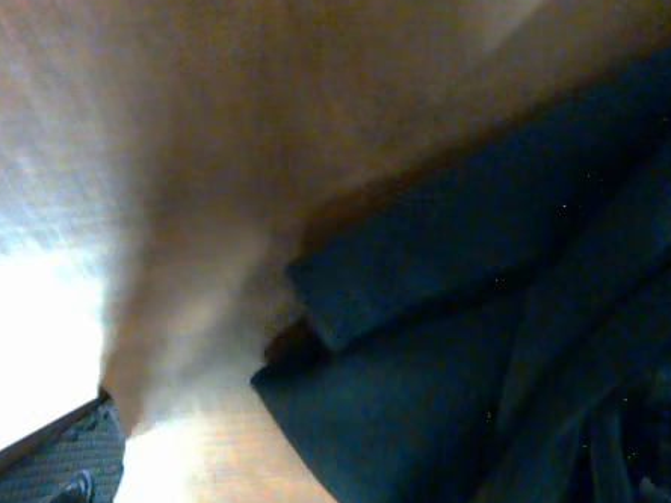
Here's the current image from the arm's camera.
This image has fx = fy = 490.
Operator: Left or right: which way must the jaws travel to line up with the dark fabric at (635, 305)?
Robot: right
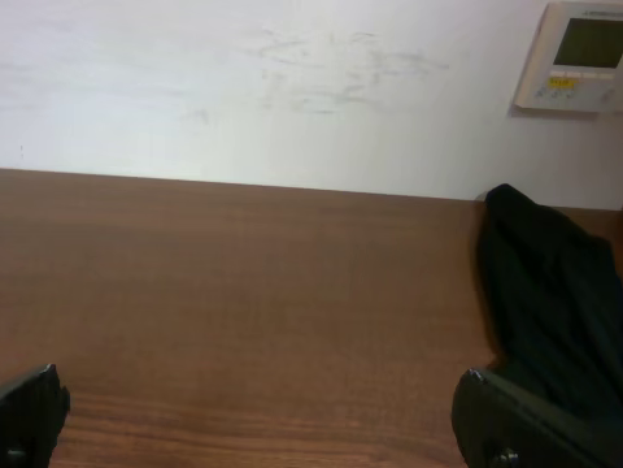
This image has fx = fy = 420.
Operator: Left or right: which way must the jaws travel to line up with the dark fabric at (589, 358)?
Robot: right
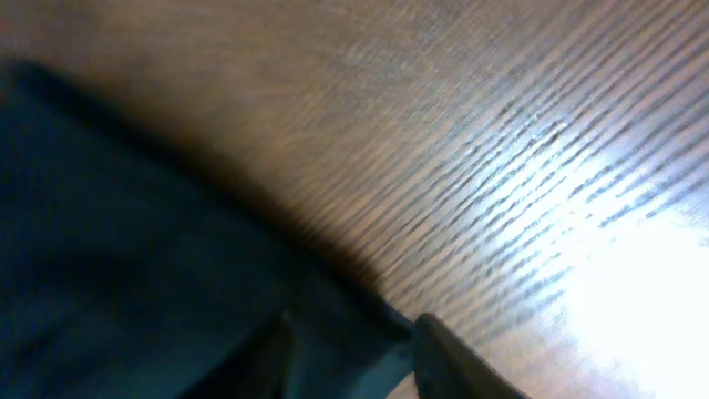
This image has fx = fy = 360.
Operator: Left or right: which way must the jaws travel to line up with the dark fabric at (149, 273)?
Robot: left
